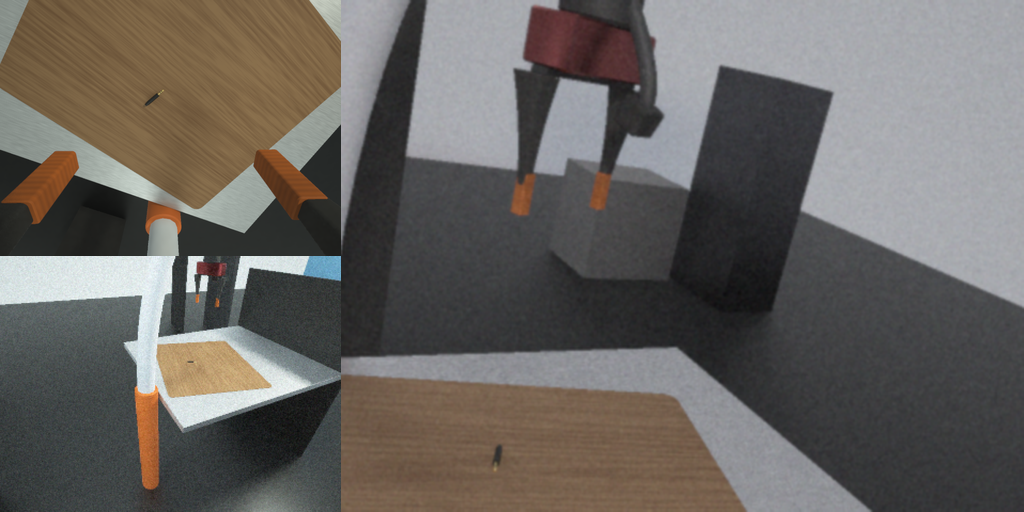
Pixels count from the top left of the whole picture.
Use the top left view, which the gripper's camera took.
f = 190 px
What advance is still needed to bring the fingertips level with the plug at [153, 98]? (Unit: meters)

0.266 meters.

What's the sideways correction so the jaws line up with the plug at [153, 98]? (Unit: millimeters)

24 millimeters to the left.

